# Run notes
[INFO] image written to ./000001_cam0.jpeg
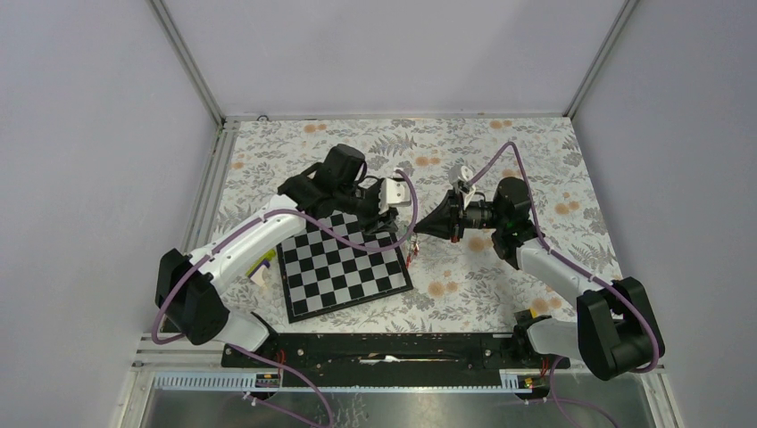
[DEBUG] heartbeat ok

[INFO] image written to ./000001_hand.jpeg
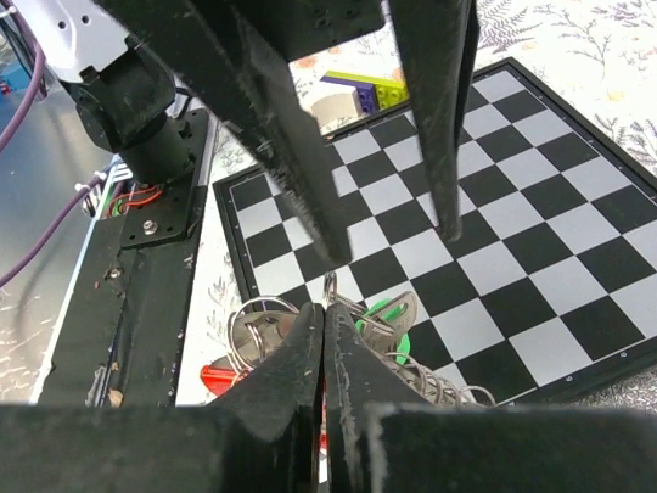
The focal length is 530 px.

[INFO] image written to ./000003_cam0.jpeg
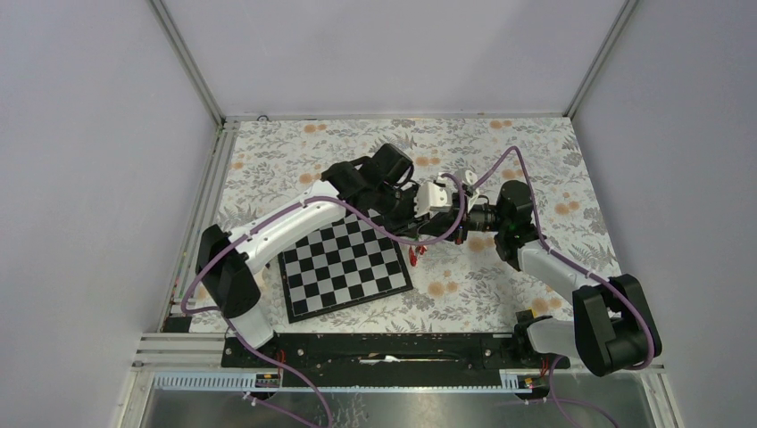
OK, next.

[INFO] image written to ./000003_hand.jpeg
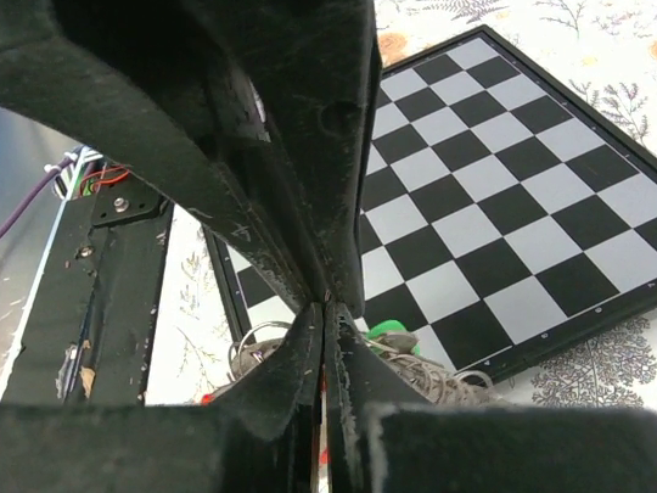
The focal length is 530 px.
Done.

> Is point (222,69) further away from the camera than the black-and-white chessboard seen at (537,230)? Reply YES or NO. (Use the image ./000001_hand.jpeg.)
NO
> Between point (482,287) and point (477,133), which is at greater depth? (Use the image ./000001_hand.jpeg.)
Ranking point (482,287) and point (477,133) by depth, the farther comes out as point (477,133).
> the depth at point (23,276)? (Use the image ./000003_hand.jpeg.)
The z-distance from the camera to point (23,276) is 480 millimeters.
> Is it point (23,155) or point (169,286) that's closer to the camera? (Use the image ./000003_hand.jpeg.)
Looking at point (23,155) and point (169,286), the camera sits closer to point (169,286).
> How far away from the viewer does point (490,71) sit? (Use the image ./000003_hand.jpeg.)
From where the picture was taken, point (490,71) is about 462 millimeters away.
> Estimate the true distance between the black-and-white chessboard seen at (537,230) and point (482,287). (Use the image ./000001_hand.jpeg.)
The black-and-white chessboard seen at (537,230) and point (482,287) sit about 63 millimeters from each other.
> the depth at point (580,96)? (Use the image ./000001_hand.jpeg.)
Judging by eye, point (580,96) is 483 millimeters from the camera.
